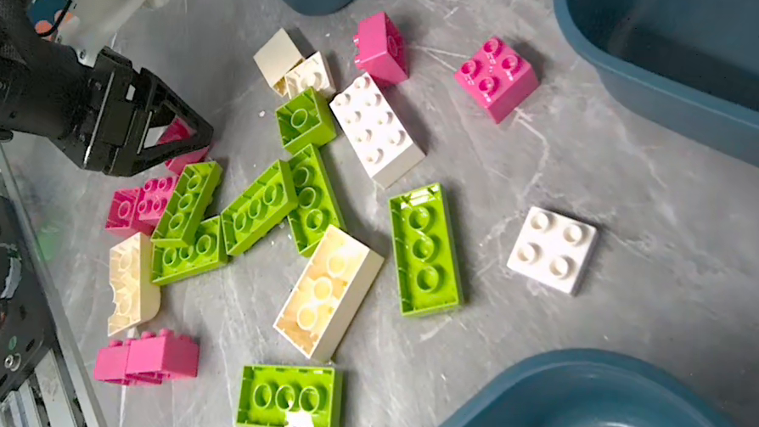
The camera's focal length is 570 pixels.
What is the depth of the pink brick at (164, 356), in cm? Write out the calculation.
True size ≈ 4.5 cm
Edge pixels: (127, 356), (199, 356)
Size in the image = 199 - 127 = 72 px
Depth = focal length * true size / size in the image = 570 * 4.5 / 72 = 35.6 cm
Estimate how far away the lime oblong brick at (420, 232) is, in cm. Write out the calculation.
True size ≈ 6.4 cm
Edge pixels: (413, 190), (433, 312)
Size in the image = sqrt((433 - 413)^2 + (312 - 190)^2) = 124 px
Depth = focal length * true size / size in the image = 570 * 6.4 / 124 = 29.4 cm
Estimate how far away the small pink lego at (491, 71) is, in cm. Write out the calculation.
True size ≈ 3.4 cm
Edge pixels: (476, 55), (520, 102)
Size in the image = sqrt((520 - 476)^2 + (102 - 55)^2) = 64 px
Depth = focal length * true size / size in the image = 570 * 3.4 / 64 = 30.3 cm
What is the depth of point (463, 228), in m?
0.309
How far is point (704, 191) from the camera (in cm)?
25.3
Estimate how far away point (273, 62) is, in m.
0.423
